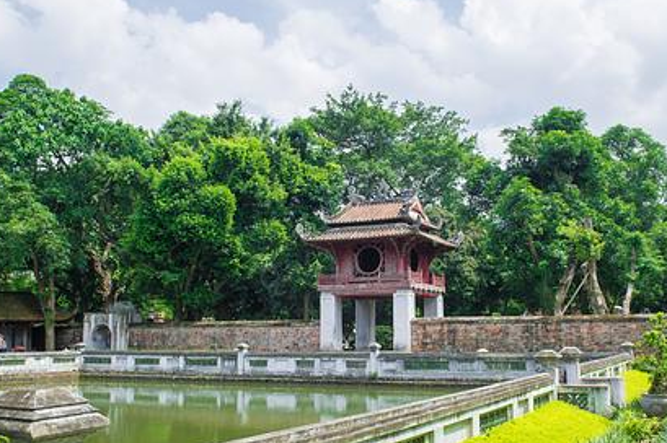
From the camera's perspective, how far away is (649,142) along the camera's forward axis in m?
46.8

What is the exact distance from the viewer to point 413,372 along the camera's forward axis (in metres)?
23.1

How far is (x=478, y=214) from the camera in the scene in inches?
1671

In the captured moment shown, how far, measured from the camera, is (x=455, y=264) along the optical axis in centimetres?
3778

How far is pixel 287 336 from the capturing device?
3176cm

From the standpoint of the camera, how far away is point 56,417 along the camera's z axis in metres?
3.81

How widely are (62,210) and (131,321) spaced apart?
633 centimetres

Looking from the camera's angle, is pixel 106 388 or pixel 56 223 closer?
pixel 106 388

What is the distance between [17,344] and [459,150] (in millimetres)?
27330

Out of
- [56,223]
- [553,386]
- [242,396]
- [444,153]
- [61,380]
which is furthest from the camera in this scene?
[444,153]

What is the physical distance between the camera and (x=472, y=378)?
21593 mm

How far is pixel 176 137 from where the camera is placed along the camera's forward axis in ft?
138

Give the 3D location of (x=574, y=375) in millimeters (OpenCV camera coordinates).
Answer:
(5369, 3425, 15642)

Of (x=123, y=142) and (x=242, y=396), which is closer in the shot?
(x=242, y=396)

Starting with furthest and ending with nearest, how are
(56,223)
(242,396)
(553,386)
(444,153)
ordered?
1. (444,153)
2. (56,223)
3. (242,396)
4. (553,386)

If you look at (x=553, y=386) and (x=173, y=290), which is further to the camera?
(x=173, y=290)

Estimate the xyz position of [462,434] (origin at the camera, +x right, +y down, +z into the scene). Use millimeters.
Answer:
(1793, 2960, 9815)

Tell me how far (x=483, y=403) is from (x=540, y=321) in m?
18.8

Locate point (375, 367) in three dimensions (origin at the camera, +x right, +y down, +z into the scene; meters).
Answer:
(1.42, 4.89, 23.84)

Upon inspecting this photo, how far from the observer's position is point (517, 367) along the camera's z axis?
20.8 m

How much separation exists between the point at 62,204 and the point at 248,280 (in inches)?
383

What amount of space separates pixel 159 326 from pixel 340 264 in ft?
31.0

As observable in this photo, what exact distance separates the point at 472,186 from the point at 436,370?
21.6 metres
